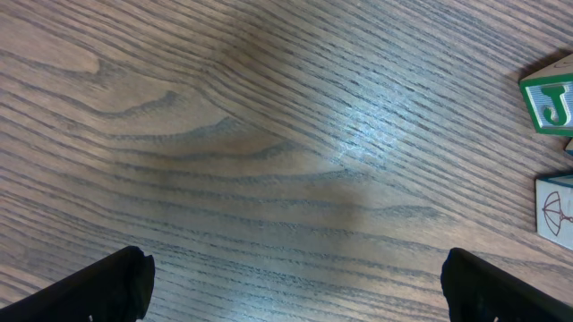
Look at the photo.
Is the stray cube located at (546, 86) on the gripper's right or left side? right
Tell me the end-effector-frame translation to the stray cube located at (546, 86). right 4.5 inches, then up 1.8 inches, then forward 2.3 inches
